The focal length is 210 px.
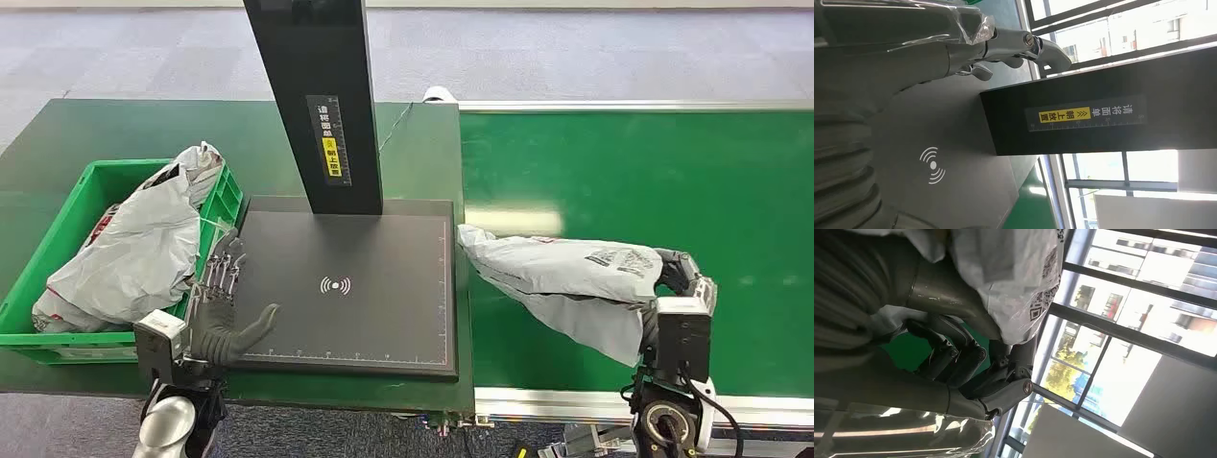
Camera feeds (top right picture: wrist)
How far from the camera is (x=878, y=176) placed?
0.730 ft
